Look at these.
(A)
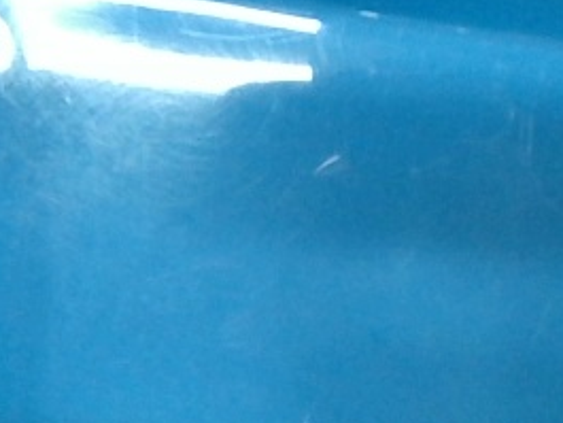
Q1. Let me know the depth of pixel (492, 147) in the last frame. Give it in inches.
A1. 6.4 in.

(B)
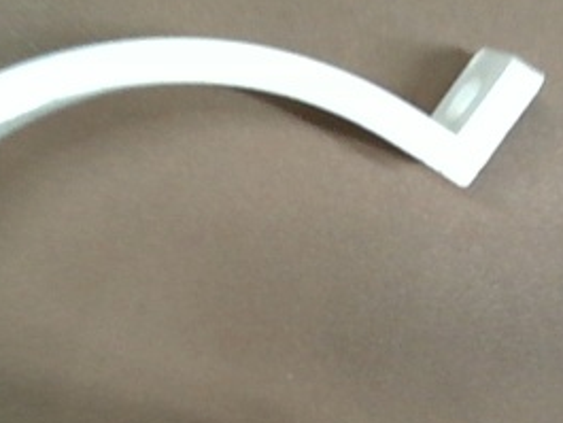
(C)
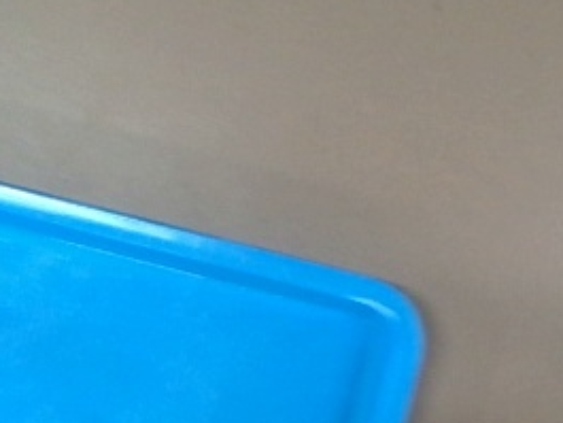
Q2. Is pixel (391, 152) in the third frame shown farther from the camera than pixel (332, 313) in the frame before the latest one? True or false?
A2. True.

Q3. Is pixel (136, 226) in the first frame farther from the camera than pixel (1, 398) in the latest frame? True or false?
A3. False.

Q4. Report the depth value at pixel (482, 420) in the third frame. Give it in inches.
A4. 18.5 in.

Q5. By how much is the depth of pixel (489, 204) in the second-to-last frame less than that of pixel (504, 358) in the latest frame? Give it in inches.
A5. 11.6 in.

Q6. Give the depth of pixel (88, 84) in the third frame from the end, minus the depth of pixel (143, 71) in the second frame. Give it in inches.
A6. 1.0 in.

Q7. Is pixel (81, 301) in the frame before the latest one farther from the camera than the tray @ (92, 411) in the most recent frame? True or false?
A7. False.

